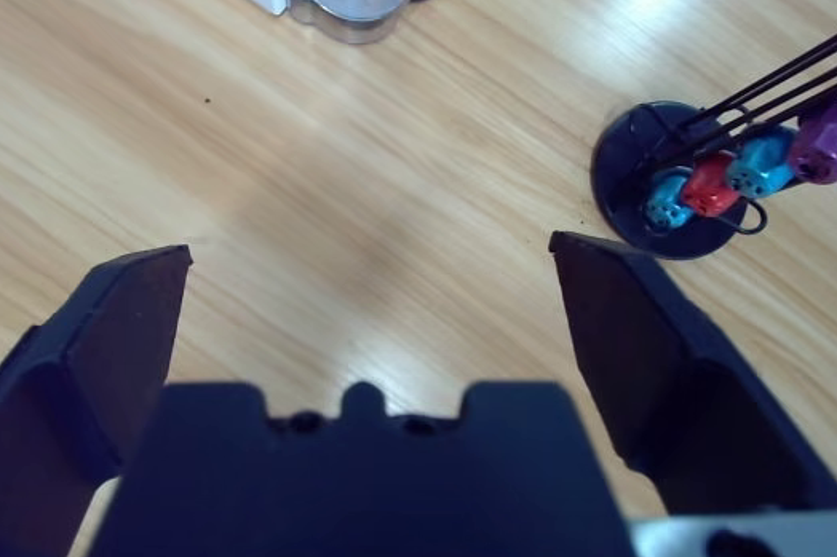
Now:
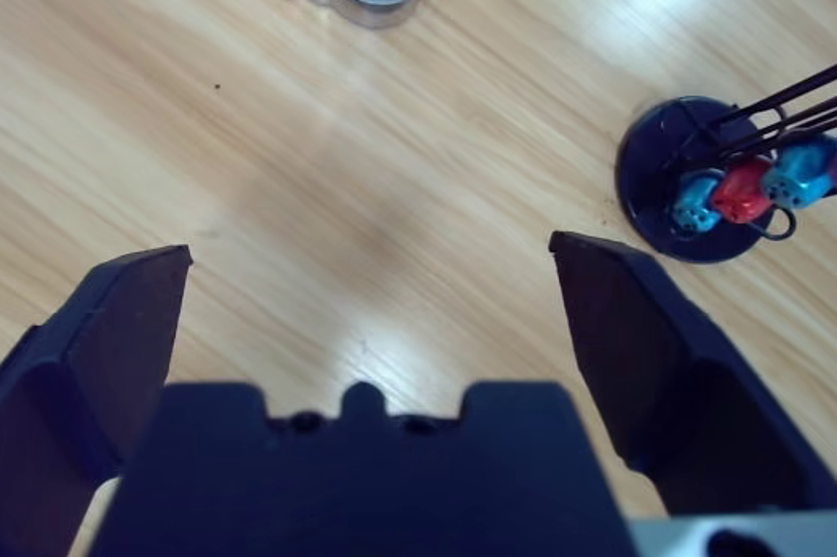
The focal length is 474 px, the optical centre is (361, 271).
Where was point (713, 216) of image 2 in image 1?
[684, 211]
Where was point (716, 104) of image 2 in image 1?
[685, 108]
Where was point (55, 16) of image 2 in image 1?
[52, 38]
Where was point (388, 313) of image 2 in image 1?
[377, 314]
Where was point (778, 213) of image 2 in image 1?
[749, 208]
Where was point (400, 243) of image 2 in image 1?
[387, 246]
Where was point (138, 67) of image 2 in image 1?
[132, 84]
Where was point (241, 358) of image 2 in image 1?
[234, 361]
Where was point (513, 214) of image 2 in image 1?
[495, 217]
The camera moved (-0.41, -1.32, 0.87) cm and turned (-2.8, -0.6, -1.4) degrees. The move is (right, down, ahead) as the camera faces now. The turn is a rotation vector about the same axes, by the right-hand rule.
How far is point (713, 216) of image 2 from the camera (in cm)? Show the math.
In image 1: (684, 211)
Lens distortion: small
Corrected for the turn = (684, 211) rotated by (2.8, 0.6, 1.4) degrees = (695, 195)
Parallax in y = 195 - 216 = -21 px
Pixels from centre = 195 - 271 = -76 px
Depth = (focal length * move down - pixels from centre * move ahead) / parallax = (474 * (-1.32) - (-76) * 0.87) / (-21) = (-625.68 - (-66.12)) / (-21) = -559.56 / (-21) = 26.6 cm
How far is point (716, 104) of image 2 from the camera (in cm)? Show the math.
In image 1: (685, 108)
Lens distortion: small
Corrected for the turn = (685, 108) rotated by (2.8, 0.6, 1.4) degrees = (703, 89)
Parallax in y = 89 - 104 = -15 px
Pixels from centre = 89 - 271 = -182 px
Depth = (focal length * move down - pixels from centre * move ahead) / parallax = (474 * (-1.32) - (-182) * 0.87) / (-15) = (-625.68 - (-158.34)) / (-15) = -467.34 / (-15) = 31.2 cm
